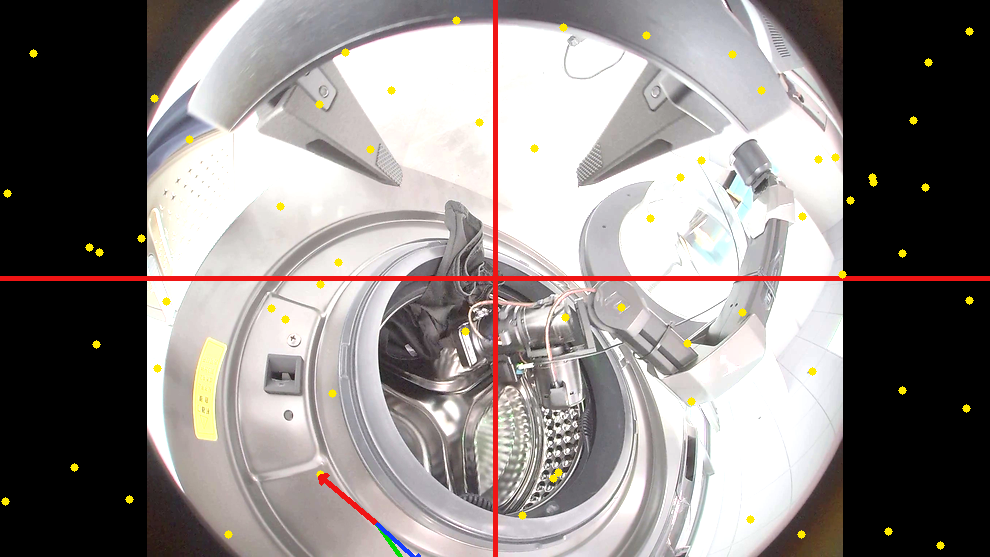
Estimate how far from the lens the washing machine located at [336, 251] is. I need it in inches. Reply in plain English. I'd estimate 5.1 inches.
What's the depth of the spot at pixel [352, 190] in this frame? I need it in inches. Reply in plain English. It's about 7.9 inches away.
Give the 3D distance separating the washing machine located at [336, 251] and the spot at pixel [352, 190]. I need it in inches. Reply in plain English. 5.2 inches
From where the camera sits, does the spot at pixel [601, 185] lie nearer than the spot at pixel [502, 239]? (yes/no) no
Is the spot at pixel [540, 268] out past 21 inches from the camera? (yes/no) no
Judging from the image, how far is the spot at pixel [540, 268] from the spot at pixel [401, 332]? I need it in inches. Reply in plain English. Close to 10.3 inches.
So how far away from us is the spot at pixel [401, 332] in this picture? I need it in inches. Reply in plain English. The depth is 10.9 inches.
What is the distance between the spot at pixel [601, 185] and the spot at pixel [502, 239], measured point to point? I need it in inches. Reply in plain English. Looks like 25.7 inches.
